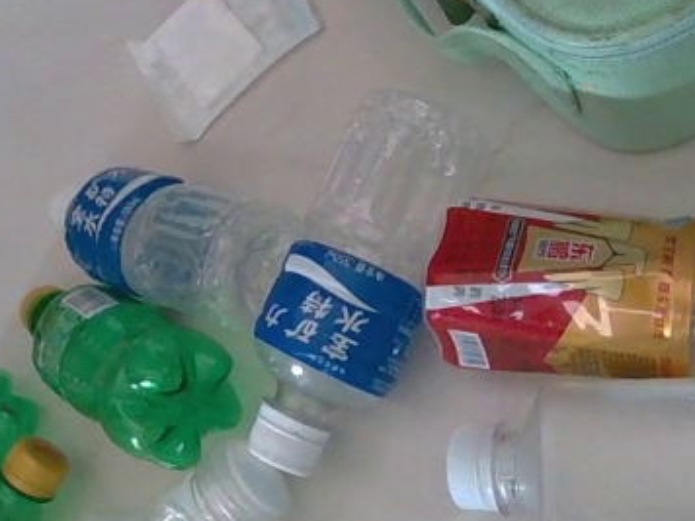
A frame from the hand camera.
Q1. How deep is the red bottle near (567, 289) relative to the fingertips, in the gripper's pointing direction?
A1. 153 mm.

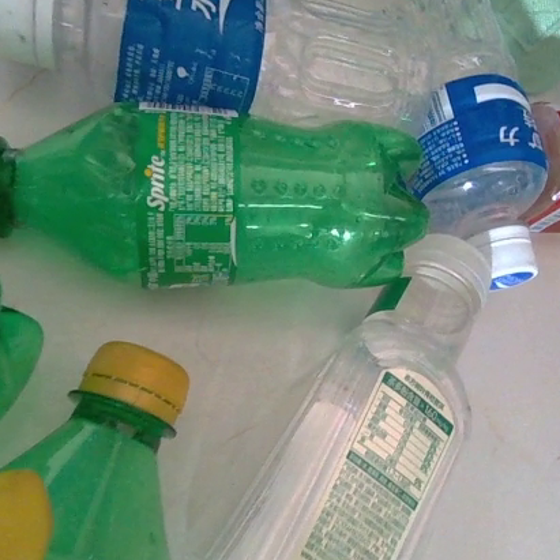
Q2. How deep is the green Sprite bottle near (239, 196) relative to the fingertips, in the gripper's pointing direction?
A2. 90 mm.

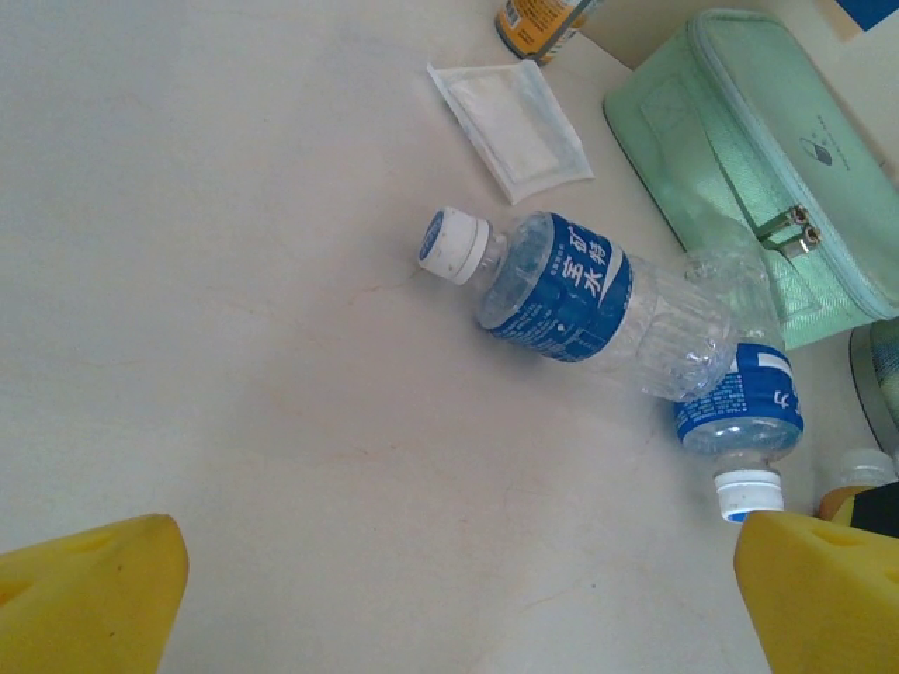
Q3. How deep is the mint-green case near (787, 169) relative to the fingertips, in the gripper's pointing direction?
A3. 298 mm.

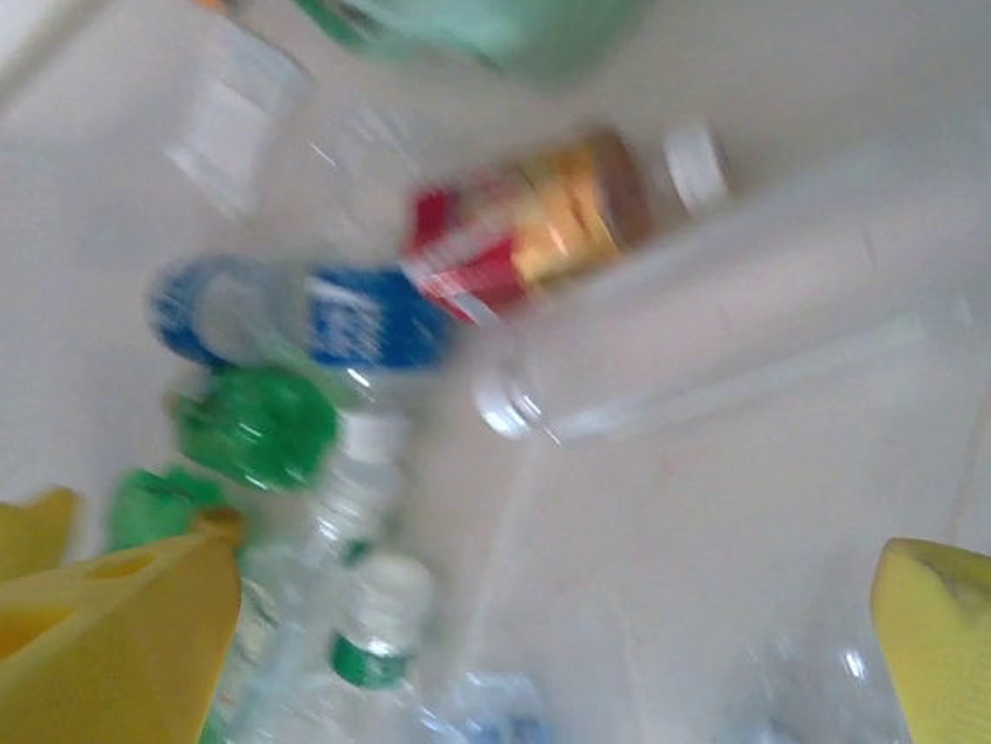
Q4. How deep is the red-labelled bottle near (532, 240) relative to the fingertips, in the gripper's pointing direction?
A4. 174 mm.

